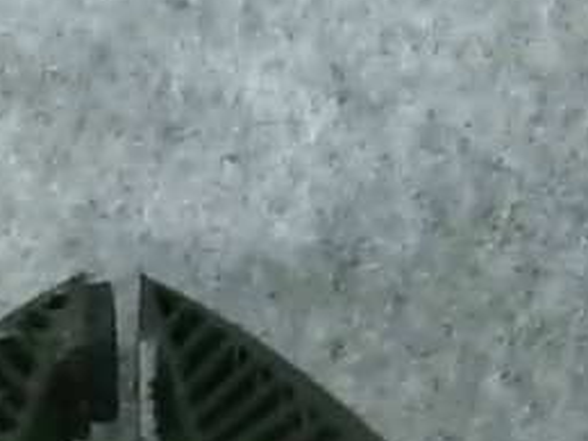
**Question:** Can you tell how far pixel (307, 435) is from the camera? Measure in cm.
**Answer:** about 10.2 cm

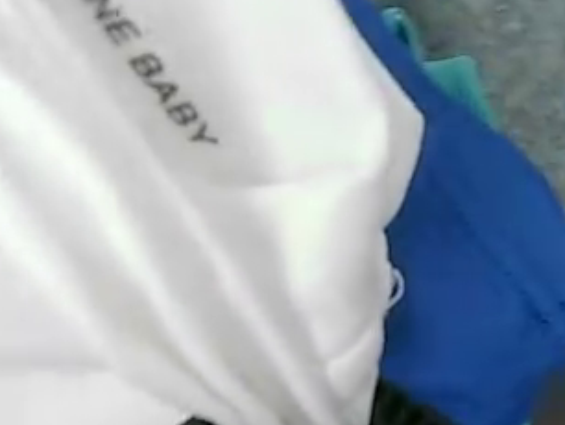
**Question:** Can you tell how far pixel (464, 84) is from the camera? Measure in cm.
**Answer:** about 27.7 cm

